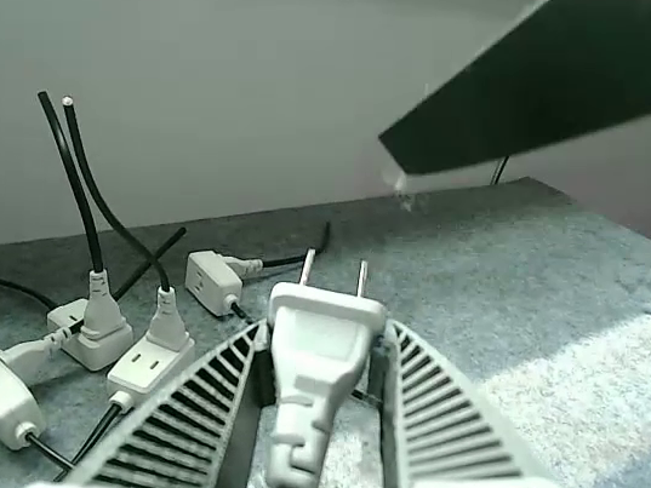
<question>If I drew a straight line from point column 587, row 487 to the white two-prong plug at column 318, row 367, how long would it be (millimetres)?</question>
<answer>About 252 mm.</answer>
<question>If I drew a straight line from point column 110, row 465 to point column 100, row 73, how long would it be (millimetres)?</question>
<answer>About 377 mm.</answer>
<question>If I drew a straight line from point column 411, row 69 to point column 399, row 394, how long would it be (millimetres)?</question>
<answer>About 490 mm.</answer>
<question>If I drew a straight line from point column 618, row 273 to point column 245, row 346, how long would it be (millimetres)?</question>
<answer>About 514 mm.</answer>
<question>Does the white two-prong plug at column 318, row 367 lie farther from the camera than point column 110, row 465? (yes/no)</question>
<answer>Yes.</answer>
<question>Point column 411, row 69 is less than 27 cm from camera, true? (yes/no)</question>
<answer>No.</answer>
